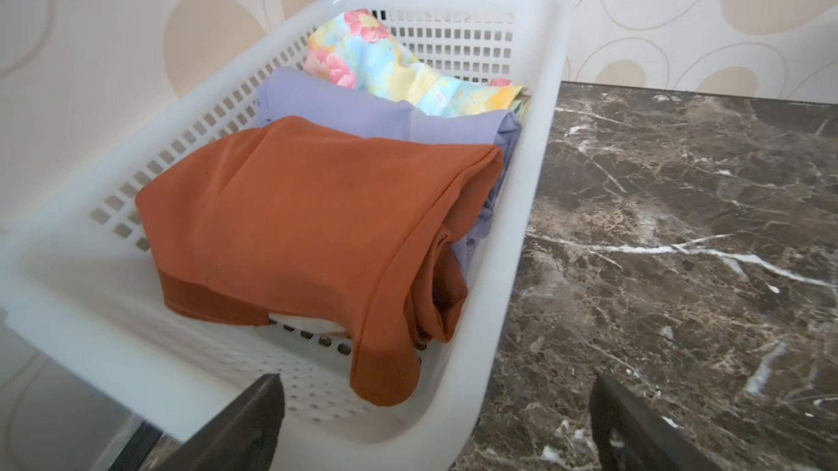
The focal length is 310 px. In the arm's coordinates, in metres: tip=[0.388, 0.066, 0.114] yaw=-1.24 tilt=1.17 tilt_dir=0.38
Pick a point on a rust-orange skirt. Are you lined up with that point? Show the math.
Rust-orange skirt: at (296, 229)
Where the gripper would land, going straight down: (437, 392)
Offset right in the image ≈ -0.068 m
Offset up in the image ≈ 0.069 m
Image right, in the arm's axes = (cos(yaw), sin(yaw)) = (cos(-1.24), sin(-1.24)) = (0.325, -0.946)
Image up, in the arm's axes = (-sin(yaw), cos(yaw)) = (0.946, 0.325)
Move = offset right × image right + offset up × image up = -0.068 × (0.325, -0.946) + 0.069 × (0.946, 0.325) = (0.043, 0.087) m
New position = tip + move = (0.388, 0.066) + (0.043, 0.087) = (0.431, 0.153) m
Distance to move = √(0.043² + 0.087²) = 0.097 m
Lined up (within 0.02 m)? 0.097 ≥ 0.02, so no
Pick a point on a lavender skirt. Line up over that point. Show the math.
Lavender skirt: at (333, 103)
Where the gripper would land, going straight down: (437, 392)
Offset right in the image ≈ -0.085 m
Offset up in the image ≈ 0.197 m
Image right, in the arm's axes = (cos(yaw), sin(yaw)) = (cos(-1.24), sin(-1.24)) = (0.325, -0.946)
Image up, in the arm's axes = (-sin(yaw), cos(yaw)) = (0.946, 0.325)
Move = offset right × image right + offset up × image up = -0.085 × (0.325, -0.946) + 0.197 × (0.946, 0.325) = (0.159, 0.144) m
New position = tip + move = (0.388, 0.066) + (0.159, 0.144) = (0.547, 0.210) m
Distance to move = √(0.159² + 0.144²) = 0.215 m
Lined up to begin with (within 0.02 m)? 0.215 ≥ 0.02, so no
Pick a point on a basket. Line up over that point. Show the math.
Basket: at (535, 142)
Where the gripper would land, going straight down: (437, 392)
Offset right in the image ≈ 0.050 m
Offset up in the image ≈ 0.106 m
Image right, in the arm's axes = (cos(yaw), sin(yaw)) = (cos(-1.24), sin(-1.24)) = (0.325, -0.946)
Image up, in the arm's axes = (-sin(yaw), cos(yaw)) = (0.946, 0.325)
Move = offset right × image right + offset up × image up = 0.050 × (0.325, -0.946) + 0.106 × (0.946, 0.325) = (0.117, -0.013) m
New position = tip + move = (0.388, 0.066) + (0.117, -0.013) = (0.505, 0.053) m
Distance to move = √(0.117² + (-0.013)²) = 0.118 m
Lined up to begin with (within 0.02 m)? 0.118 ≥ 0.02, so no
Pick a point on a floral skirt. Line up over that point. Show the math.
Floral skirt: at (377, 57)
Where the gripper would land, going straight down: (437, 392)
Offset right in the image ≈ -0.056 m
Offset up in the image ≈ 0.264 m
Image right, in the arm's axes = (cos(yaw), sin(yaw)) = (cos(-1.24), sin(-1.24)) = (0.325, -0.946)
Image up, in the arm's axes = (-sin(yaw), cos(yaw)) = (0.946, 0.325)
Move = offset right × image right + offset up × image up = -0.056 × (0.325, -0.946) + 0.264 × (0.946, 0.325) = (0.232, 0.139) m
New position = tip + move = (0.388, 0.066) + (0.232, 0.139) = (0.620, 0.205) m
Distance to move = √(0.232² + 0.139²) = 0.270 m
Lined up to begin with (within 0.02 m)? 0.270 ≥ 0.02, so no
